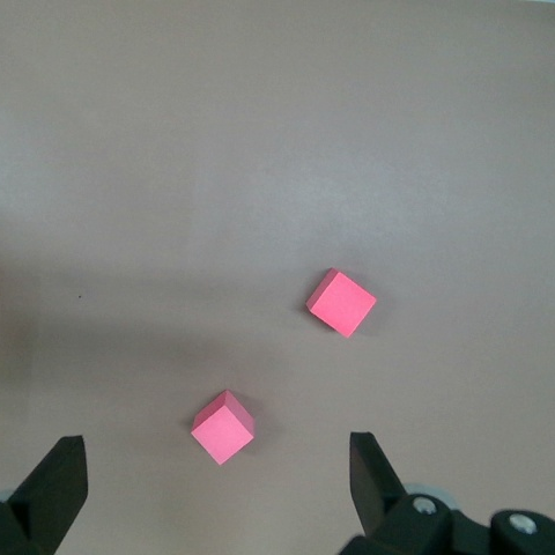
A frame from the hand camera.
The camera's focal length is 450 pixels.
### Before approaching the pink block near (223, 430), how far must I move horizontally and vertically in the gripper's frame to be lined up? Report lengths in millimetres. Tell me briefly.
Move 16 millimeters left and 182 millimeters down.

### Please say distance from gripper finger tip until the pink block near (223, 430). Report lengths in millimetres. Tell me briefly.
It's 434 millimeters.

